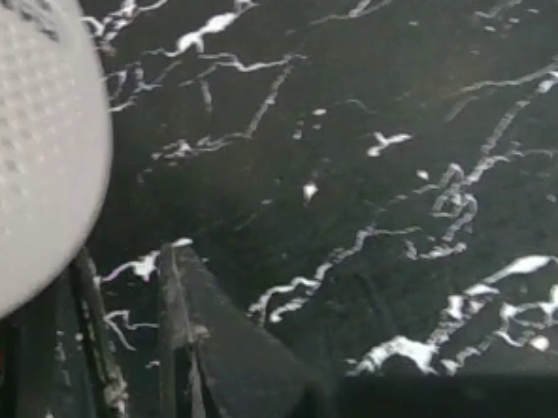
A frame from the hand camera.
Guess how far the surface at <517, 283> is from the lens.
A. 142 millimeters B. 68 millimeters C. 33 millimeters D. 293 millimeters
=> D.
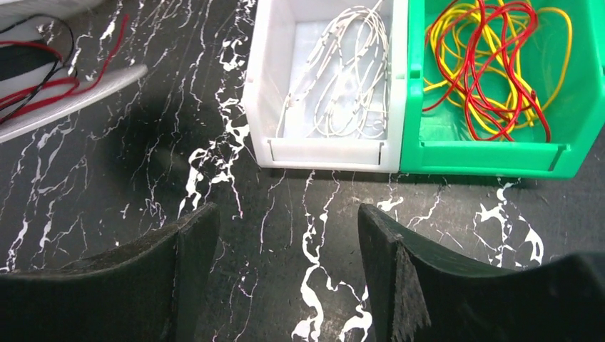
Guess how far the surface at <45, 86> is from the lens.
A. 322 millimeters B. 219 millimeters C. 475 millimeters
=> B.
